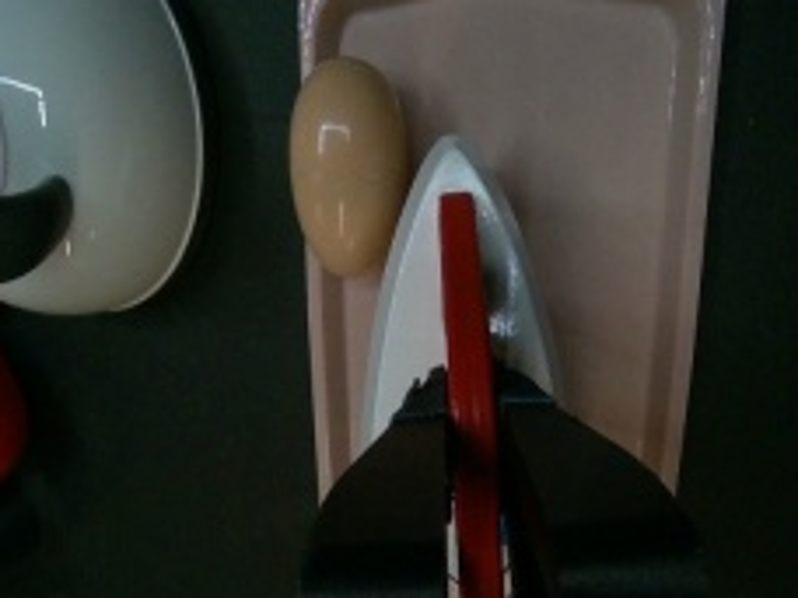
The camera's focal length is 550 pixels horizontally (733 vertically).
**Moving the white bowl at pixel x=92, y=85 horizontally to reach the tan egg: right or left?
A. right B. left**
A

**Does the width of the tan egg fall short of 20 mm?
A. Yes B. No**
B

